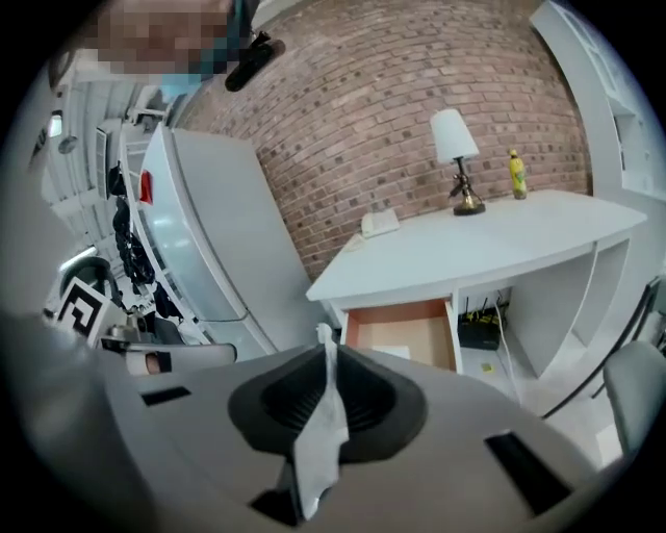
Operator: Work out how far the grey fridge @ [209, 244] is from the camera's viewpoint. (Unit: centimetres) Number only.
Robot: 47.8
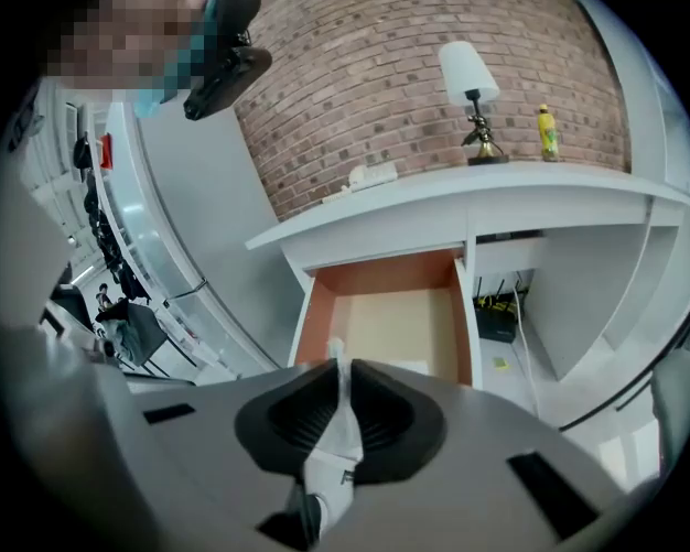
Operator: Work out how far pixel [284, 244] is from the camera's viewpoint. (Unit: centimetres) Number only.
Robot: 29.2
